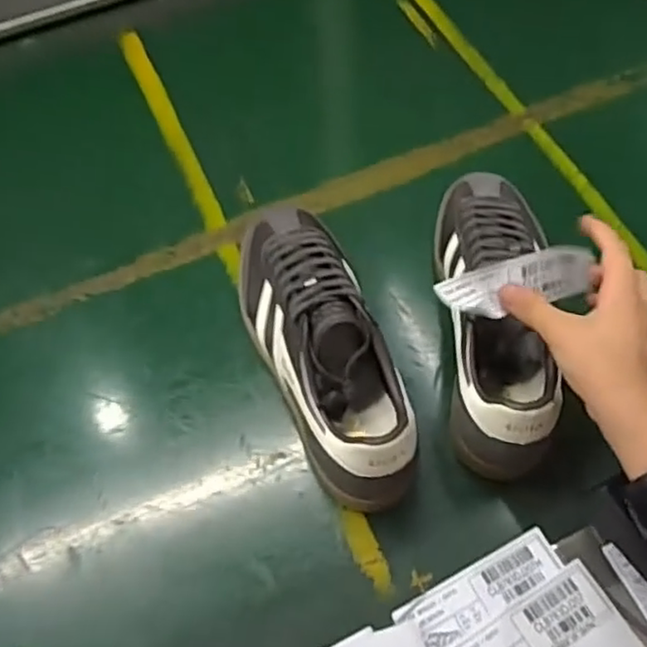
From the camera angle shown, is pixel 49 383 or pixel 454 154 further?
pixel 454 154

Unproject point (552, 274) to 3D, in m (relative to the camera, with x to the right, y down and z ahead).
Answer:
(0.165, -0.035, 0.473)

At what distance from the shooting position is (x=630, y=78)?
72.1cm

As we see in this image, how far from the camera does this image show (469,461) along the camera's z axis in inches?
20.41

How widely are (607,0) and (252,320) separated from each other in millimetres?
781

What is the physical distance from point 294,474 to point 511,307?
8.39 inches

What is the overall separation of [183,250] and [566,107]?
17.03 inches

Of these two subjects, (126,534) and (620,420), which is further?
(126,534)

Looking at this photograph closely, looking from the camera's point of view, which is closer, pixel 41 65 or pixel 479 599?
pixel 479 599

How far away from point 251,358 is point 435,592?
24.4 cm

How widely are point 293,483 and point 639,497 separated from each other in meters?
0.251

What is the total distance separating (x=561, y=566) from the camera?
44.8 cm

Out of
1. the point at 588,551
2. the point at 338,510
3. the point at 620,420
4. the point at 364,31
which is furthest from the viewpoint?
the point at 364,31

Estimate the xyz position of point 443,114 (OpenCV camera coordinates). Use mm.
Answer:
(211, -369, 1162)

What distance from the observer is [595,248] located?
1.521 ft

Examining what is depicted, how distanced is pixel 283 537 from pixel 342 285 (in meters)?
0.196

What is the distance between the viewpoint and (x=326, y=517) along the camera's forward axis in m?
0.506

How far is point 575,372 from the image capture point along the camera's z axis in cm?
42.7

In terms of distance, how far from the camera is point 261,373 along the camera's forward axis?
22.57 inches

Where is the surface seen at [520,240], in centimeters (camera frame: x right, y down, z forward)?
(15.9, -6.7, 53.1)

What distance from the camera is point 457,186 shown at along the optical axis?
61.7 centimetres

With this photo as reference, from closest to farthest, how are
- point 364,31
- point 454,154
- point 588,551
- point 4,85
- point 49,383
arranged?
point 588,551, point 49,383, point 454,154, point 4,85, point 364,31

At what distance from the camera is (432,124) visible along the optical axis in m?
1.173
